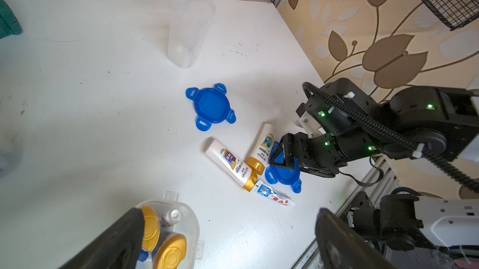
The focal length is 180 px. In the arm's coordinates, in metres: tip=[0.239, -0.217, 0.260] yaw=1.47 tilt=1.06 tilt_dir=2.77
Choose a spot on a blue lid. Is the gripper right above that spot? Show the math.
Blue lid: at (212, 106)
Where the gripper would land: (179, 222)
Offset right in the image: about 0.062 m
Offset up in the image: about 0.219 m
Image right, in the arm's axes = (cos(yaw), sin(yaw)) = (cos(1.47), sin(1.47)) = (0.101, 0.995)
Image up, in the arm's axes = (-sin(yaw), cos(yaw)) = (-0.995, 0.101)
Move = offset right * image right + offset up * image up = 0.062 * (0.101, 0.995) + 0.219 * (-0.995, 0.101) = (-0.212, 0.084) m
New position = tip + move = (0.239, -0.217) + (-0.212, 0.084) = (0.027, -0.133) m
Length of the move = sqrt((-0.212)^2 + 0.084^2) = 0.228 m
Lined up (within 0.02 m)? 0.228 >= 0.02, so no
